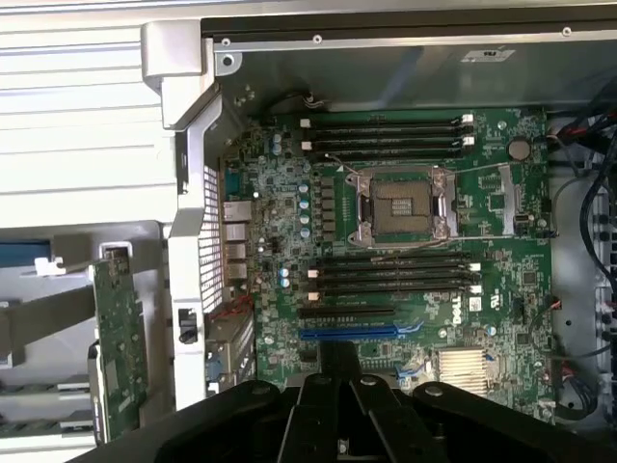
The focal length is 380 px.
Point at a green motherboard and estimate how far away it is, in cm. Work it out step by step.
Position in the image: (399, 224)
Edges: (246, 269), (550, 264)
Size in the image = √((550 − 246)² + (269 − 264)²) = 304 px
Actual size ≈ 28.7 cm
Distance from the camera = focal length × actual size ÷ size in the image = 380 × 28.7 ÷ 304 = 35.9 cm
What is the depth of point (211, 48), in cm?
20.6
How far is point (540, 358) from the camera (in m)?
0.358
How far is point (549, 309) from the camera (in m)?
0.354
